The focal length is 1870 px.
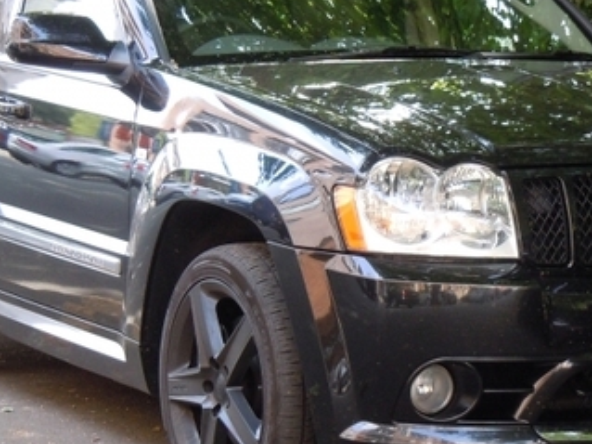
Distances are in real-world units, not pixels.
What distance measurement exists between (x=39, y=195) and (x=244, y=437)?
1408 mm

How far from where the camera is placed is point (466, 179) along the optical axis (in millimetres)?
4759

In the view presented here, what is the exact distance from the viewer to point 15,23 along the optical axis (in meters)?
6.06

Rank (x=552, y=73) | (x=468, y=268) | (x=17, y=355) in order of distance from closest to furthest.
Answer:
(x=468, y=268)
(x=552, y=73)
(x=17, y=355)

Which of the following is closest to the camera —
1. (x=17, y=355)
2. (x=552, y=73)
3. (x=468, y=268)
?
(x=468, y=268)

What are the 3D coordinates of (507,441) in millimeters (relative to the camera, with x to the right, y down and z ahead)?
(530, 549, 4698)

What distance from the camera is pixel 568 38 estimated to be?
6536mm

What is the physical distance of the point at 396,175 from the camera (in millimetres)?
4770

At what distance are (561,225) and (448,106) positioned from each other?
23.2 inches

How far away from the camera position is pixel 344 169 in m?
4.79

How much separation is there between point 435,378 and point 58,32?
1.79m

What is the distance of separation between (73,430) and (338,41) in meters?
1.72

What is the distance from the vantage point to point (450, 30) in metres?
6.25

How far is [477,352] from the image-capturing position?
4668 mm

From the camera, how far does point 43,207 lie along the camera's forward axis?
20.3 feet

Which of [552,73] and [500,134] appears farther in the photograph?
[552,73]

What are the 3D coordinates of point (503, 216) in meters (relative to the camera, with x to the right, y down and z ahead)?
(0.53, -0.01, 4.73)

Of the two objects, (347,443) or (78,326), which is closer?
(347,443)

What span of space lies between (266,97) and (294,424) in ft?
3.03

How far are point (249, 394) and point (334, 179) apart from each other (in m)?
0.83

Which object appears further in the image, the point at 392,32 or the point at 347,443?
the point at 392,32

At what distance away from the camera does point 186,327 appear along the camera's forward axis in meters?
5.44

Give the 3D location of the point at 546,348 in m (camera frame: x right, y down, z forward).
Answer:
(0.62, 0.31, 4.67)
